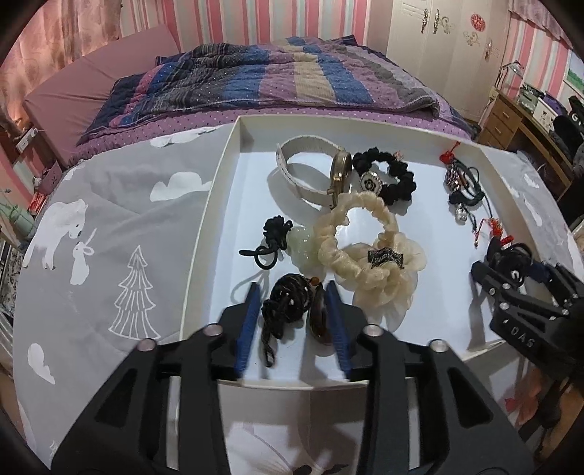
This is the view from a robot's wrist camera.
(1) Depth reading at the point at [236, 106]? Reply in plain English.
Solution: 80.5 cm from the camera.
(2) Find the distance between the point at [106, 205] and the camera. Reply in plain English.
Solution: The depth is 18.9 cm.
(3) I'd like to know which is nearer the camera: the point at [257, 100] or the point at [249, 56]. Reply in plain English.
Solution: The closer one is the point at [257, 100].
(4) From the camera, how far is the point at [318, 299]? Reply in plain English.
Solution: Around 13.5 cm.
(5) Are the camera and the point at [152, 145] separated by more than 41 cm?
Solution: no
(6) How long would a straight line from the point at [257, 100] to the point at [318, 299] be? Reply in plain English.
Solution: About 89.7 cm, straight-line.
